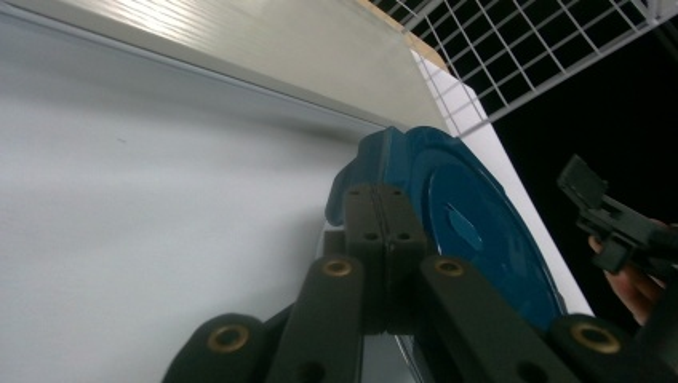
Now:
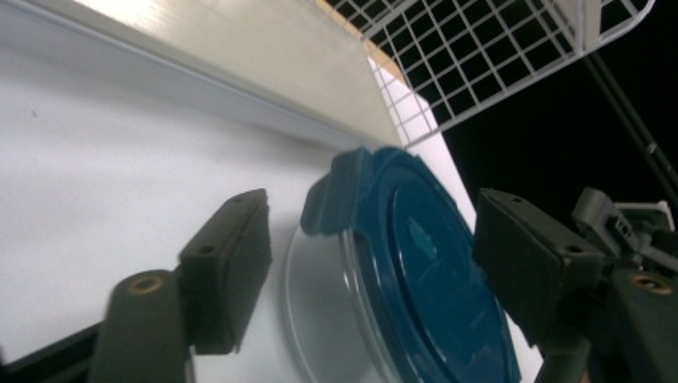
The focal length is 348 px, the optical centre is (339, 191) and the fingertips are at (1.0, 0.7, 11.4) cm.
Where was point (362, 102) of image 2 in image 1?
[407, 96]
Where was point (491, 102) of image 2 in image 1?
[549, 86]
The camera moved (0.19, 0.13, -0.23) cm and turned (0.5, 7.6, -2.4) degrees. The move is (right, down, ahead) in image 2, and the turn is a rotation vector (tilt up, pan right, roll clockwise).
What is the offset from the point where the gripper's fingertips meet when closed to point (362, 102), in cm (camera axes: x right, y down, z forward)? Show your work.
In image 1: (407, 96)
Lens distortion: small
Without the rotation = (407, 96) rotated by (-0.5, -7.6, 2.4) degrees = (364, 103)
Parallax in x = 364 - 362 = 2 px, too small to triangulate
Estimated depth ≈ 33.3 cm
Right of the camera = (x - centre x) * depth / focal length = (362 - 339) * 33.3 / 348 = 2.2 cm
Down from the camera = (y - centre y) * depth / focal length = (102 - 191) * 33.3 / 348 = -8.5 cm
From the fingertips = (right, down, depth) - fingertips = (2.2, -8.5, 33.3) - (1.0, 0.7, 11.4) = (1.2, -9.2, 21.9) cm
If I closed now, would that point be between the fingertips? no
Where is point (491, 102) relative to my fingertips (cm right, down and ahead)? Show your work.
In image 1: (549, 86)
Lens distortion: small
Without the rotation = (549, 86) rotated by (-0.5, -7.6, 2.4) degrees = (494, 104)
Parallax in x = 494 - 491 = 3 px, too small to triangulate
Estimated depth ≈ 32.7 cm
Right of the camera = (x - centre x) * depth / focal length = (491 - 339) * 32.7 / 348 = 14.3 cm
Down from the camera = (y - centre y) * depth / focal length = (102 - 191) * 32.7 / 348 = -8.4 cm
From the fingertips = (right, down, depth) - fingertips = (14.3, -8.4, 32.7) - (1.0, 0.7, 11.4) = (13.3, -9.1, 21.3) cm
If I closed now, would that point be between the fingertips? no
